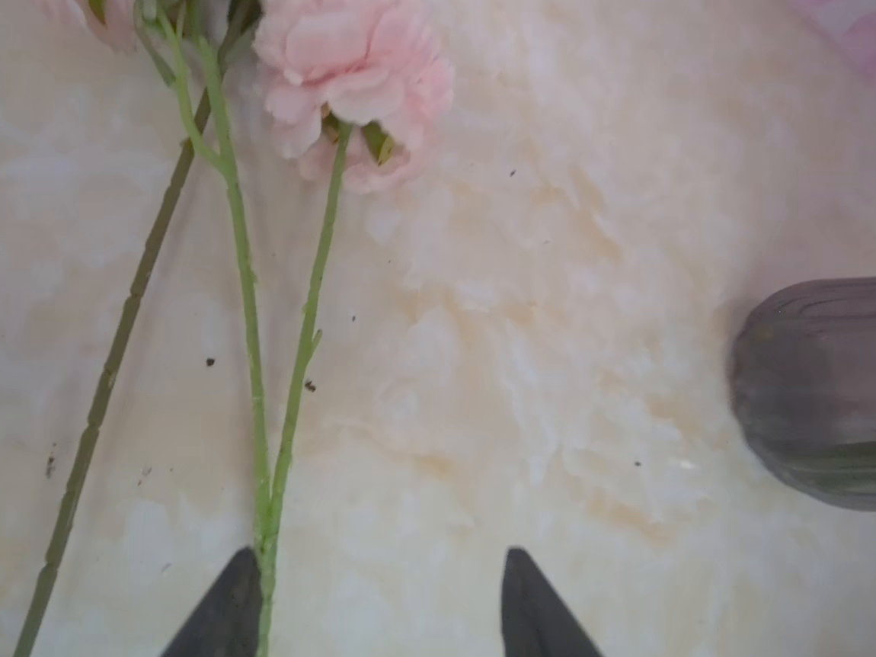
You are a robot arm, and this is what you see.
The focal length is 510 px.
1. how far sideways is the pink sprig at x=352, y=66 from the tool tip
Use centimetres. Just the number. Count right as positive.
-0.6
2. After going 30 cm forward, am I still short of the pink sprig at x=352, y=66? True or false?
False.
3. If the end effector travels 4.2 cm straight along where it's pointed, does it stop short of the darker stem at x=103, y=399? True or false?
True.
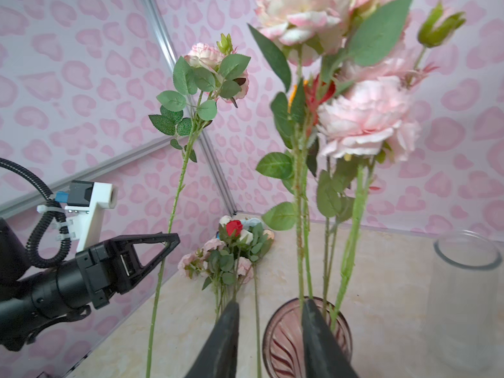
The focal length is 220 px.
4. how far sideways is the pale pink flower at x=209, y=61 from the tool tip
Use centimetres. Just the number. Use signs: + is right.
-7.2
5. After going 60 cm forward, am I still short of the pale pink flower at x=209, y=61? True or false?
False.
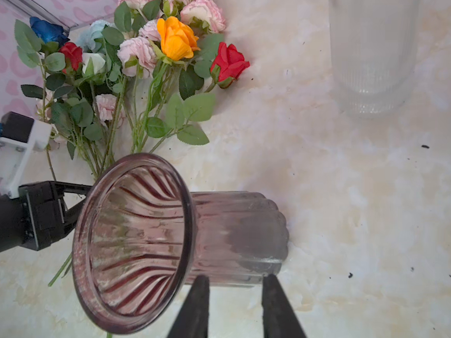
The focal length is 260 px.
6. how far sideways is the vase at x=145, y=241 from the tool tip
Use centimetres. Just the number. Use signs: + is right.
-6.5
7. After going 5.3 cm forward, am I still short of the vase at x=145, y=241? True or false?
True.
